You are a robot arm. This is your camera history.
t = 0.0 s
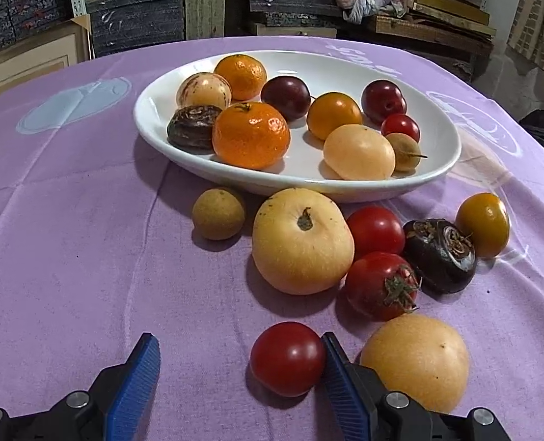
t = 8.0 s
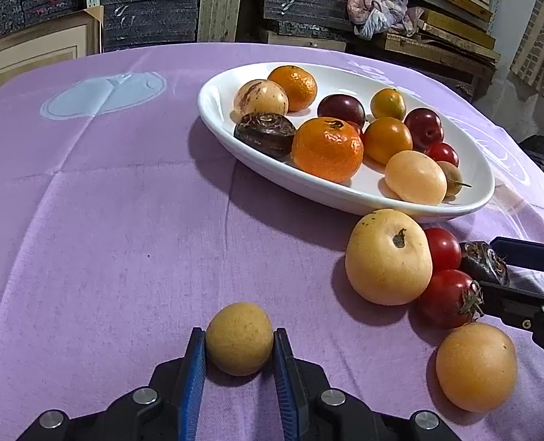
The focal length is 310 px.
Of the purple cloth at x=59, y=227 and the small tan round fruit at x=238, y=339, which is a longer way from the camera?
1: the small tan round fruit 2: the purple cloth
2
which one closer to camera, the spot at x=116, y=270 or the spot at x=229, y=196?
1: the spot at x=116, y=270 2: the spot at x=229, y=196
1
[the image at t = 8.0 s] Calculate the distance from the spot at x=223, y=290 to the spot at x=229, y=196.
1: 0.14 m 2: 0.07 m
2
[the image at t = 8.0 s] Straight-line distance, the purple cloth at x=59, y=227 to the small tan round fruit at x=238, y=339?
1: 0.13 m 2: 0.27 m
1
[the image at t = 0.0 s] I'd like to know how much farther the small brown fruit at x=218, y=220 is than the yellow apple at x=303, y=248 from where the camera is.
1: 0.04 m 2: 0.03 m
2
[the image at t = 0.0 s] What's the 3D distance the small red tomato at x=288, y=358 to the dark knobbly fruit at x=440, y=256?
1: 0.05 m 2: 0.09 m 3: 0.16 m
2
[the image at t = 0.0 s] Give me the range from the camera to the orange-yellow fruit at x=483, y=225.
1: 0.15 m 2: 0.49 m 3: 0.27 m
1
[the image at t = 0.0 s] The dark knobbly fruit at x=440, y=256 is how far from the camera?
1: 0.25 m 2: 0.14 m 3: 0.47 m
2
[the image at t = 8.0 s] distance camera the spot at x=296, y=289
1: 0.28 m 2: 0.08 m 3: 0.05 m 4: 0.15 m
4
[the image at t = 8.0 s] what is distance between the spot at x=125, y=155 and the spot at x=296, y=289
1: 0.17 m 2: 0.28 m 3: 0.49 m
1
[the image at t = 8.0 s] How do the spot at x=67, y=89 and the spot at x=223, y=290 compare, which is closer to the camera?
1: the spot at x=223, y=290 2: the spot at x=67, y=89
1
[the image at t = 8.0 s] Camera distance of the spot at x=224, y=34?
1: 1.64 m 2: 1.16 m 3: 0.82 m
2
